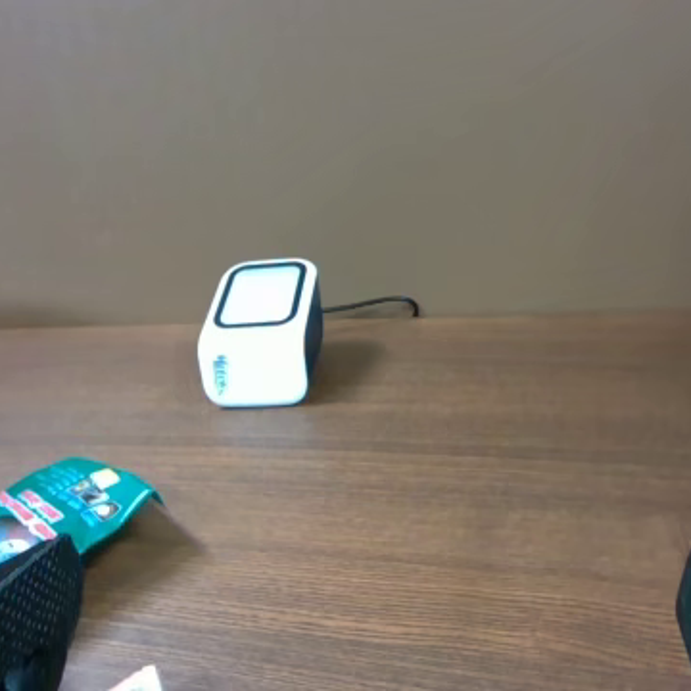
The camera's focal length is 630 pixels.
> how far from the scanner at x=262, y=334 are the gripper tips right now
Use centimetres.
42 cm.
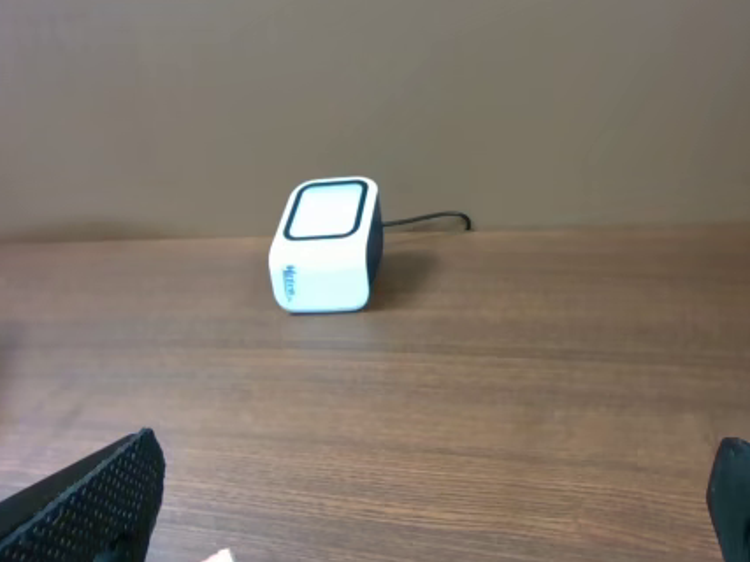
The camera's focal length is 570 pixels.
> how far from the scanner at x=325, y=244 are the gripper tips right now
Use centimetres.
42 cm.
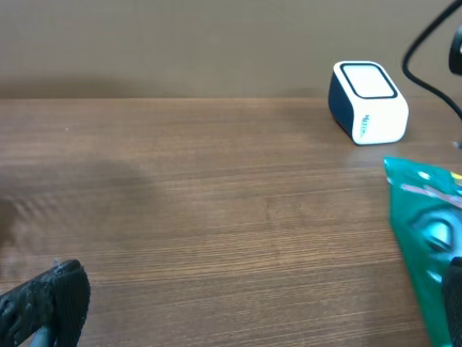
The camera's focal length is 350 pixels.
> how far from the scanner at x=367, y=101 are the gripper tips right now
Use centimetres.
42 cm.
